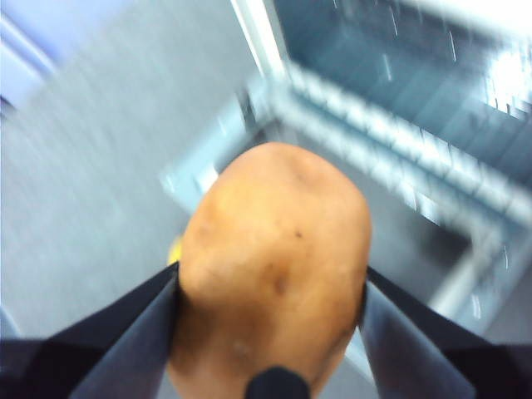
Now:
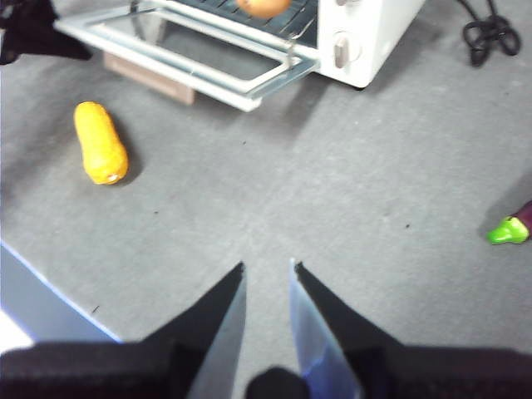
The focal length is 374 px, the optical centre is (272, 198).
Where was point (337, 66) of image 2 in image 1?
out of view
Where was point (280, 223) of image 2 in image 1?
out of view
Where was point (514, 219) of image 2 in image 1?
out of view
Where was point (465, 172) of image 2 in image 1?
out of view
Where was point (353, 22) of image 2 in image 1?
out of view
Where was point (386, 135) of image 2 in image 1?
out of view
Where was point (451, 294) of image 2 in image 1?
out of view
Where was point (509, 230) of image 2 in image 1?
out of view
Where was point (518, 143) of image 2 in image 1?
out of view
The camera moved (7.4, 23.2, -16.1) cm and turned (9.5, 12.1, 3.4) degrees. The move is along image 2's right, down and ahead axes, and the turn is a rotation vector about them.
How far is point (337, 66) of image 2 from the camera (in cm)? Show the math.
In image 1: out of view, so can't triangulate
Depth ≈ 43.4 cm
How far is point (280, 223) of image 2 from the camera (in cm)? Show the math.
In image 1: out of view, so can't triangulate
Depth ≈ 40.6 cm
